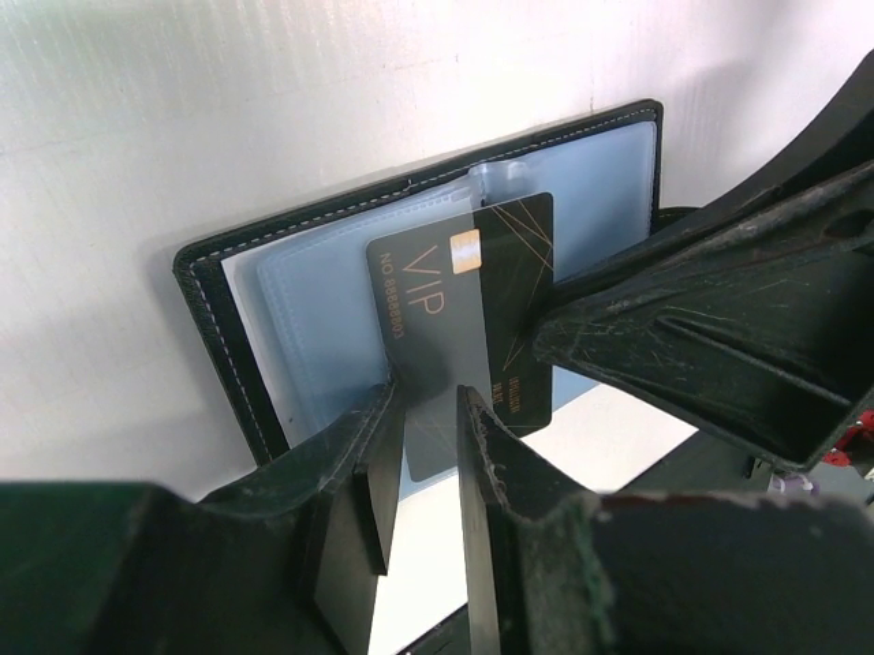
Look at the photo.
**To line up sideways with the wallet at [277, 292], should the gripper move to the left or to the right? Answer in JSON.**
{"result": "left"}

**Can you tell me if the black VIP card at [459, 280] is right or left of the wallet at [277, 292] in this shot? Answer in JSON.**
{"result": "right"}

